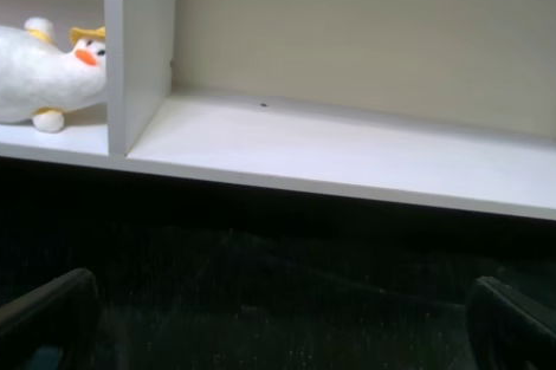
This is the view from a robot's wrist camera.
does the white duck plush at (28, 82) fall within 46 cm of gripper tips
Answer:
yes
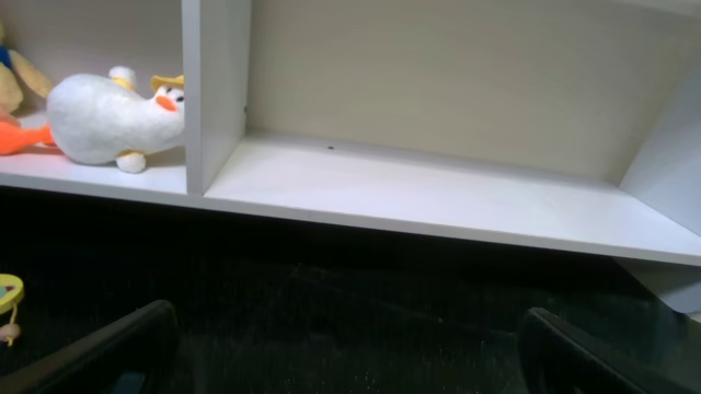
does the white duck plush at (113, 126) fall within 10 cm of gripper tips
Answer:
no
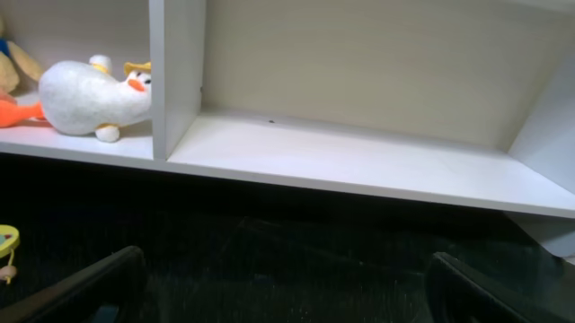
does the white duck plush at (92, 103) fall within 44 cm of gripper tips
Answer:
yes
